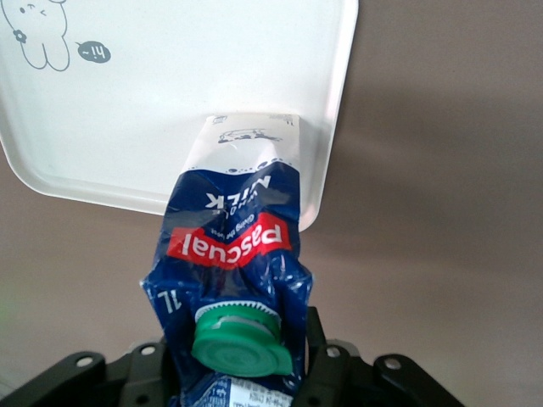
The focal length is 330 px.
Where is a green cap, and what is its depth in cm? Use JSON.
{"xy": [242, 339], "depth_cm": 10.3}
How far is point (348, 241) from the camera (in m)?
0.32
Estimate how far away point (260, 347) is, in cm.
10.5
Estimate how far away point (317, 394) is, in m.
0.09
